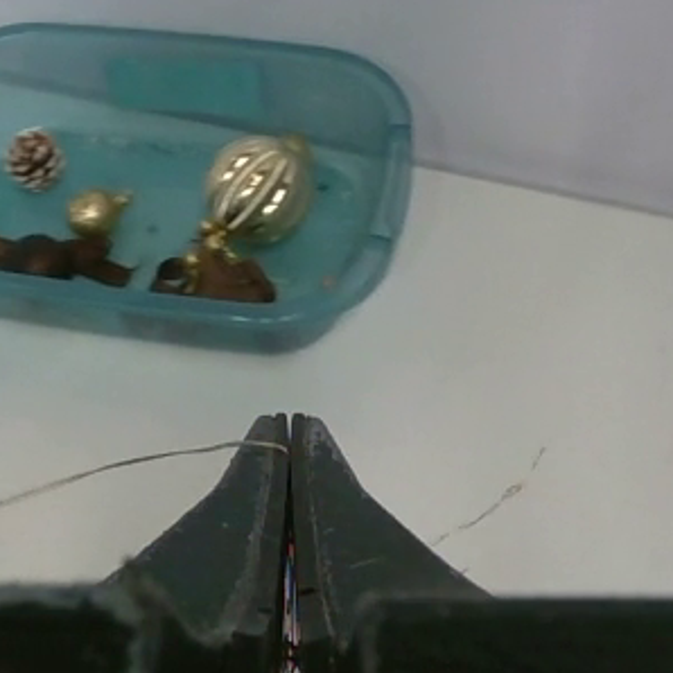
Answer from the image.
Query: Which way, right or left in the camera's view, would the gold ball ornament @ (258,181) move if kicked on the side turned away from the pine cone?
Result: Left.
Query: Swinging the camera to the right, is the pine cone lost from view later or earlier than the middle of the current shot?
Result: Earlier.
